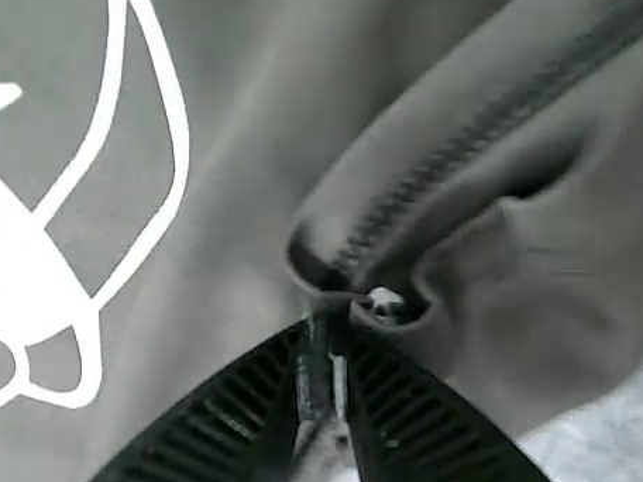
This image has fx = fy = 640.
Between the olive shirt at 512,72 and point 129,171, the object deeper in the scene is point 129,171.
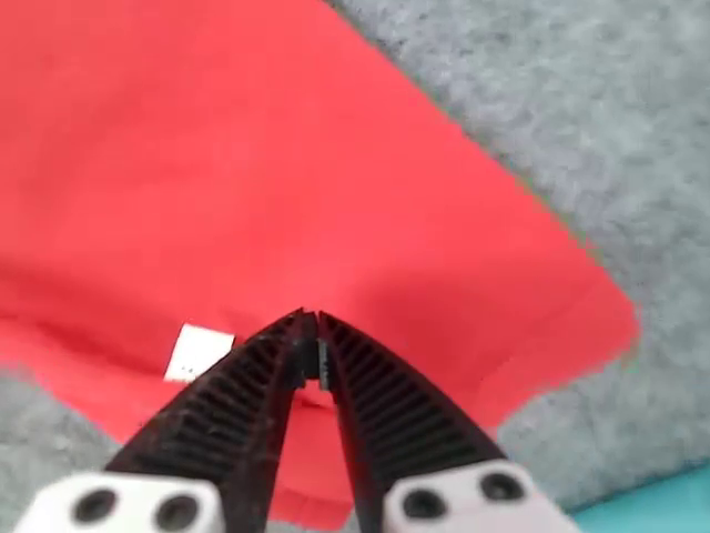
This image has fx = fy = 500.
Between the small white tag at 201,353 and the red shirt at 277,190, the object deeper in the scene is the small white tag.
